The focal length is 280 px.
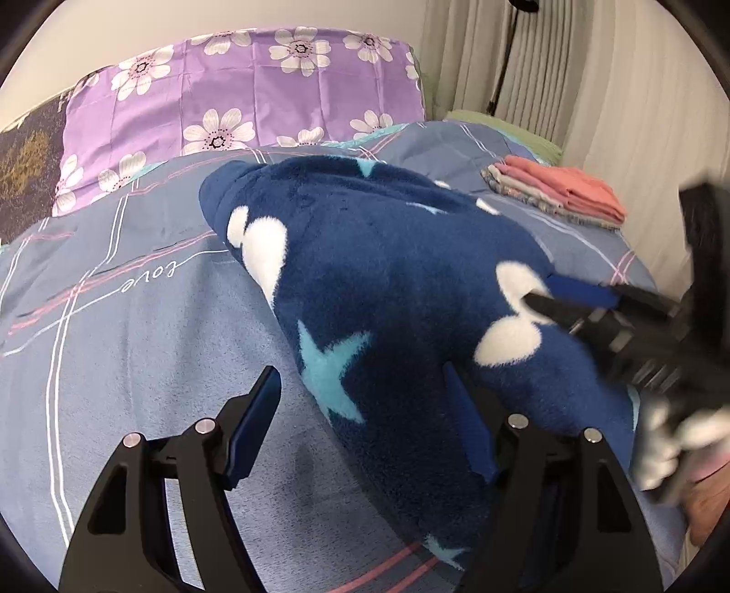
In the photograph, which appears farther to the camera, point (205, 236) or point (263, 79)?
point (263, 79)

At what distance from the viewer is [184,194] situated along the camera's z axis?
0.408m

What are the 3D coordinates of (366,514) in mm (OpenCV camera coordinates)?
(2, 105, 104)

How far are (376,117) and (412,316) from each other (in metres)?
1.090

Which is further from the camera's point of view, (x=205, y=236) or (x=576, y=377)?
(x=205, y=236)

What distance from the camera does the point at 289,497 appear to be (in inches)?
4.17

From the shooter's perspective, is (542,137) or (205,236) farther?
(542,137)

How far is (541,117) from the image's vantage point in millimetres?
791

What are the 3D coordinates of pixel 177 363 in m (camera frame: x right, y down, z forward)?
(-0.122, 0.044, 0.152)

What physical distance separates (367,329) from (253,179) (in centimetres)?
14.3

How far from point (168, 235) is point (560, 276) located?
19.17 inches

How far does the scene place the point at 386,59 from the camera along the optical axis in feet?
2.887

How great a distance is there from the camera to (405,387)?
0.101m

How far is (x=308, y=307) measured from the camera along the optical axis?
0.400ft

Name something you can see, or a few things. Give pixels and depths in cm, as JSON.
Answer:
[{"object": "dark blue fleece garment", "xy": [388, 283], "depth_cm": 11.4}, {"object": "bed", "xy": [137, 365], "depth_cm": 14.4}]

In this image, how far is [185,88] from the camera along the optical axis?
0.574 meters

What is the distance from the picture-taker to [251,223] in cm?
16.2
